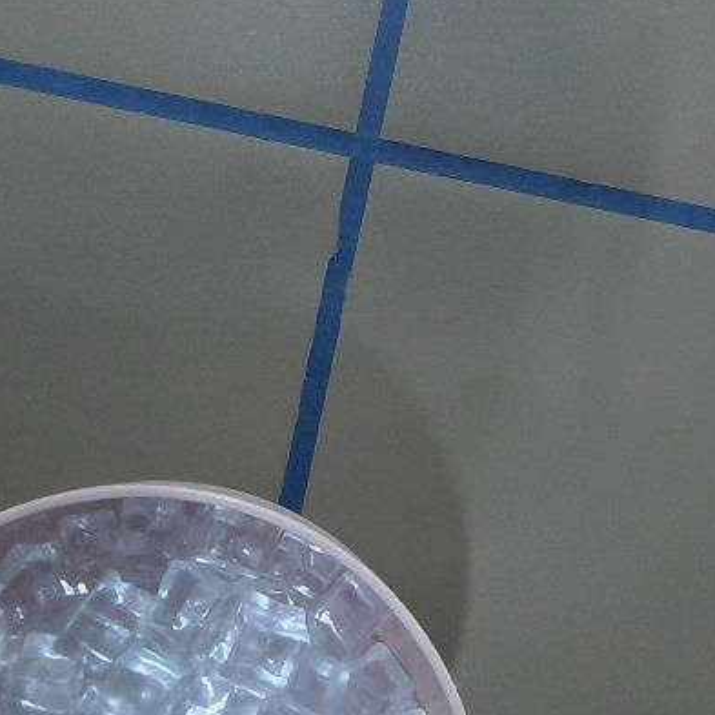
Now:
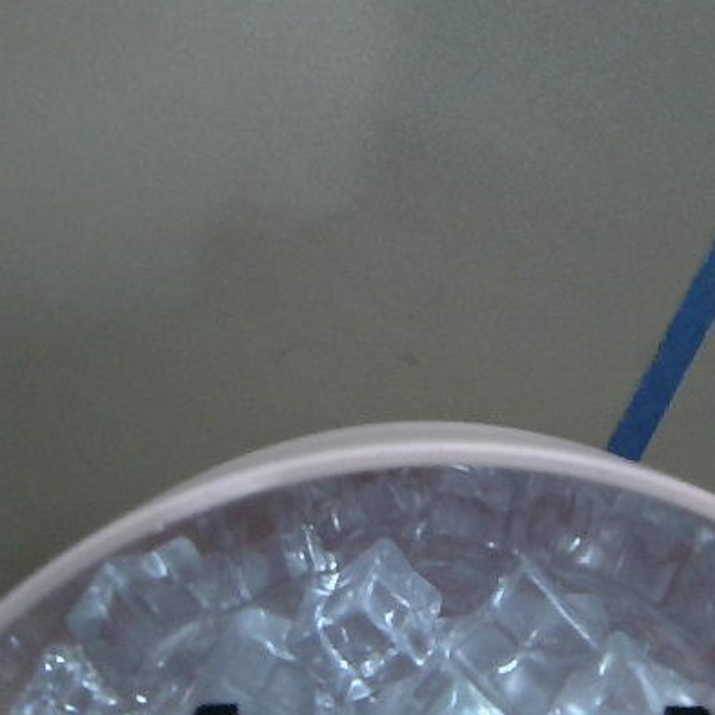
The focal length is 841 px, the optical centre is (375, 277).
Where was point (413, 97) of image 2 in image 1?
[99, 290]
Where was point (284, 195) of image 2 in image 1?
[32, 371]
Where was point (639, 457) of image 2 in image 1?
[304, 483]
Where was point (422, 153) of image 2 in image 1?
[114, 323]
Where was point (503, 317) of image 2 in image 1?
[192, 413]
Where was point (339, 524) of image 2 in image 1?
[74, 568]
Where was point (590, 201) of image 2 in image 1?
[228, 326]
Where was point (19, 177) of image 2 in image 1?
out of view
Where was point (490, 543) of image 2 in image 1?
[161, 555]
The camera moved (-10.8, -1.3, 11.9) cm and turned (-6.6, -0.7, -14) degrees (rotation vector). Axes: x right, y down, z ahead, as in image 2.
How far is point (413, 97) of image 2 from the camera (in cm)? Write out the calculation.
Same point in image 1: (99, 290)
Lens distortion: small
Corrected for the turn = (99, 290) rotated by (6.6, 0.7, 14) degrees = (125, 127)
Disparity in x = 125 - 413 = -288 px
Pixels from centre = 125 - 375 = -250 px
Depth = (focal length * move right - pixels from centre * move ahead) / disparity = (841 * (-10.8) - (-250) * 11.9) / (-288) = (-9082.8 - (-2975)) / (-288) = -6107.8 / (-288) = 21.2 cm
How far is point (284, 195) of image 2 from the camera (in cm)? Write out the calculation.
Same point in image 1: (32, 371)
Lens distortion: small
Corrected for the turn = (32, 371) rotated by (6.6, 0.7, 14) degrees = (43, 191)
Disparity in x = 43 - 284 = -241 px
Pixels from centre = 43 - 375 = -332 px
Depth = (focal length * move right - pixels from centre * move ahead) / disparity = (841 * (-10.8) - (-332) * 11.9) / (-241) = (-9082.8 - (-3950.8)) / (-241) = -5132 / (-241) = 21.3 cm
